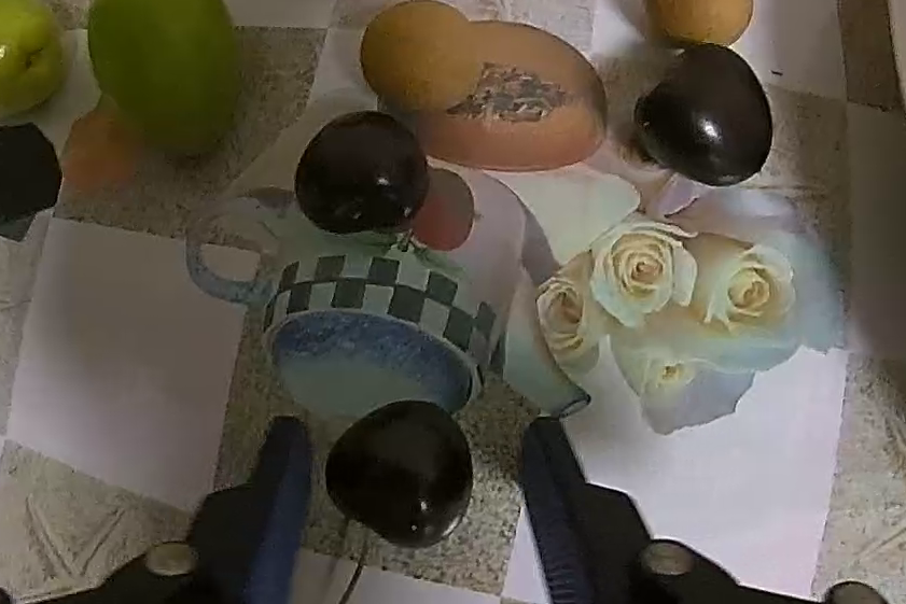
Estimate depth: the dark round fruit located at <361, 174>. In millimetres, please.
128 mm.
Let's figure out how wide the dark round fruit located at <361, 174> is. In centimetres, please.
2.7 cm.
